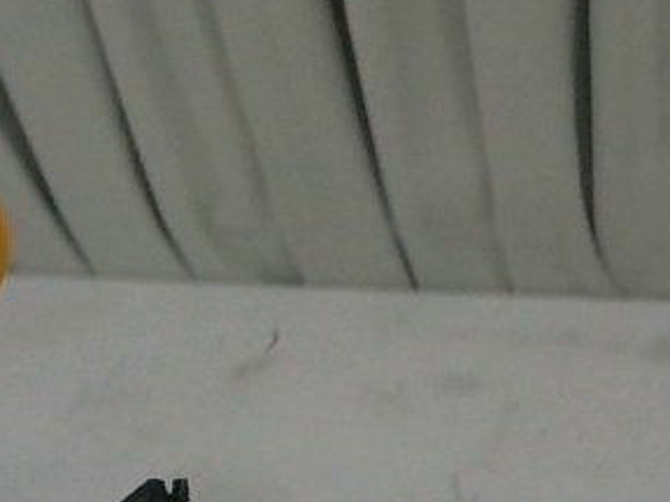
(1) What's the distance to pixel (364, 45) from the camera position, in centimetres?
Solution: Looks like 64.9 cm.
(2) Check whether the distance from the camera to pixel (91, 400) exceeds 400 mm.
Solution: Yep.
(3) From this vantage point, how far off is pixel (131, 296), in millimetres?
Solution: Roughly 884 mm from the viewpoint.
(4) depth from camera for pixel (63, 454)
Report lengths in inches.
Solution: That's 26.6 in.
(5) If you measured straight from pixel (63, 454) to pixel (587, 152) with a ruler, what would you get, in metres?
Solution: My estimate is 0.425 m.
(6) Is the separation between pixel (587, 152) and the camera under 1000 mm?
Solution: Yep.
